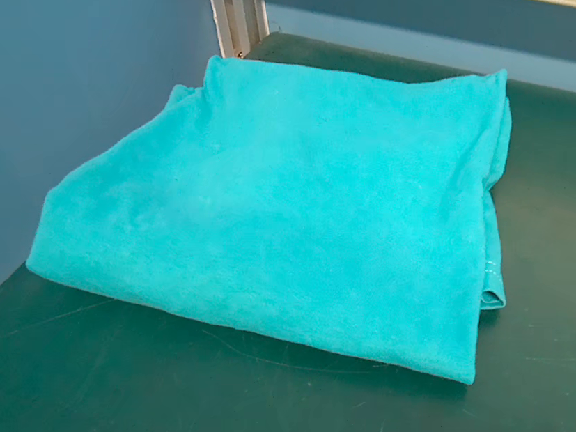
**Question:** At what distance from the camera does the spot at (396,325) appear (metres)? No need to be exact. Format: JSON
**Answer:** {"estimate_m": 0.18}

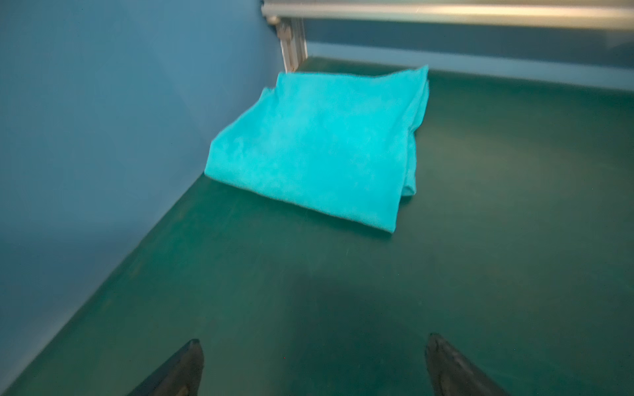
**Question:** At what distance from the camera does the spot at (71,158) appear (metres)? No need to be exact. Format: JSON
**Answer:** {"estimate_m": 0.19}

